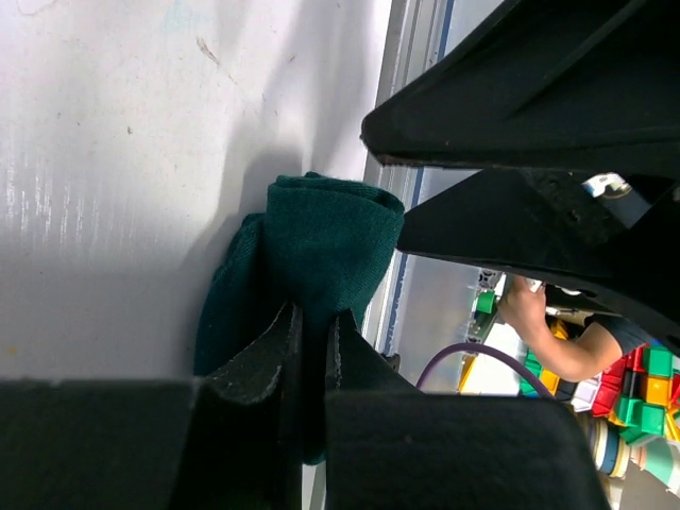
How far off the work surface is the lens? approximately 3.6 inches
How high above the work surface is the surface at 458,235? approximately 2.3 inches
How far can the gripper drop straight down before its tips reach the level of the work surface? approximately 1.0 inches
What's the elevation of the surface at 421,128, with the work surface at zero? approximately 2.3 inches
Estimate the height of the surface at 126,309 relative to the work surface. approximately 0.0 inches
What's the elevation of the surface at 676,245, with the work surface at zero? approximately 5.2 inches
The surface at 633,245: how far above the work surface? approximately 4.7 inches
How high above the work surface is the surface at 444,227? approximately 2.1 inches
